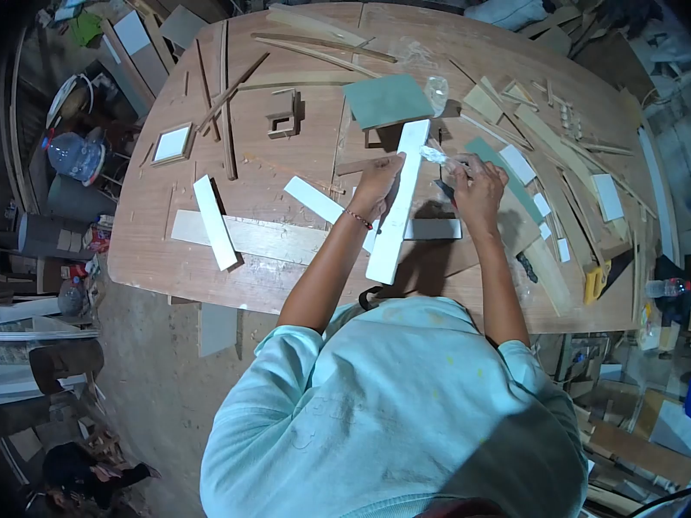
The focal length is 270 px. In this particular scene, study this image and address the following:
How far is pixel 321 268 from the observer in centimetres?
35.2

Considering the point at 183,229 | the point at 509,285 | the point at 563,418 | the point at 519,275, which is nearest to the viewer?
the point at 563,418

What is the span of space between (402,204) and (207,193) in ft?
1.663

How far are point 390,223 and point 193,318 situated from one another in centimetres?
149.1

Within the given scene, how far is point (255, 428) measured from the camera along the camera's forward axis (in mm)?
176

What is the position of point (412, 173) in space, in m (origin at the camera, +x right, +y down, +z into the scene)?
(0.097, -0.127, 0.370)

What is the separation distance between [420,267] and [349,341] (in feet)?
1.109

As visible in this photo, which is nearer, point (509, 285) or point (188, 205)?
point (509, 285)

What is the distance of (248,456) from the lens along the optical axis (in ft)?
0.488

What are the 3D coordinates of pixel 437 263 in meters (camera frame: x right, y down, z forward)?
(0.201, 0.009, 0.559)

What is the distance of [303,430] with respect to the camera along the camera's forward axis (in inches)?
6.91

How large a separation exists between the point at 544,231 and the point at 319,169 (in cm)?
60.7

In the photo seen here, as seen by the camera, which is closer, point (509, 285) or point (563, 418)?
point (563, 418)

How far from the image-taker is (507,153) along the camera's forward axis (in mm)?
581

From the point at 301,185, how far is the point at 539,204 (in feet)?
2.052

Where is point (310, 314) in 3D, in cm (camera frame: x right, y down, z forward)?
(-4.7, 7.4, 35.0)

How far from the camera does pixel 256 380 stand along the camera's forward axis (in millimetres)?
225

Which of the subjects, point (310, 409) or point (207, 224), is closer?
point (310, 409)

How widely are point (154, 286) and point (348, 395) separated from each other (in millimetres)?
697

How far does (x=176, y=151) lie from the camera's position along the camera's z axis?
2.054 feet

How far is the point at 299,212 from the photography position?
61.5 centimetres

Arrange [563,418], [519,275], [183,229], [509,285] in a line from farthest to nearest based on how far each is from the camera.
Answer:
[183,229], [519,275], [509,285], [563,418]

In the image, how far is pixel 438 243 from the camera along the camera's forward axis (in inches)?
22.77
